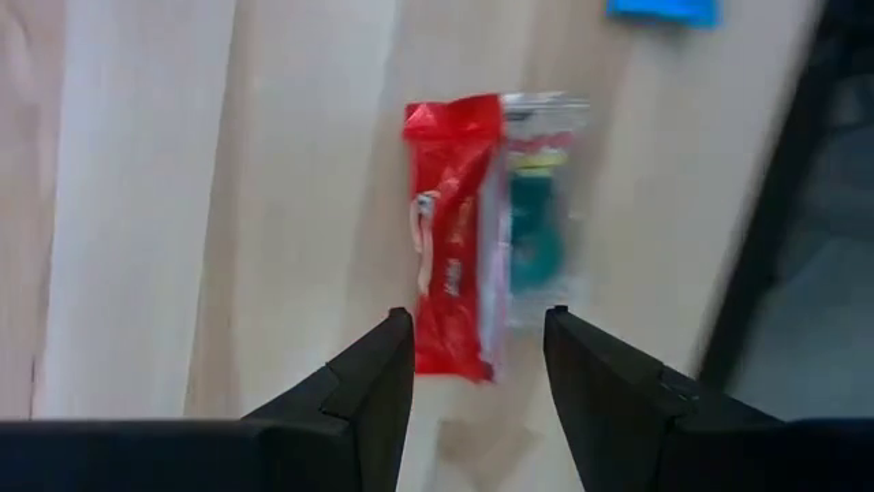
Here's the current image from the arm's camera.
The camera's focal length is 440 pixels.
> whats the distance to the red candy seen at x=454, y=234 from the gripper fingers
About 0.032 m.
